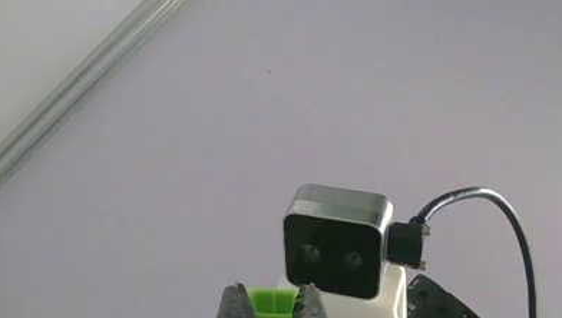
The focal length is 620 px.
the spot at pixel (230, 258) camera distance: 766 millimetres
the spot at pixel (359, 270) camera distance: 250 millimetres
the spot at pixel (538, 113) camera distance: 764 millimetres
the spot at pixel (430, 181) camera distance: 758 millimetres
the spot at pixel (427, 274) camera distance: 716 millimetres
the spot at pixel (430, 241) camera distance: 729 millimetres
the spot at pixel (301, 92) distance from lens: 826 millimetres
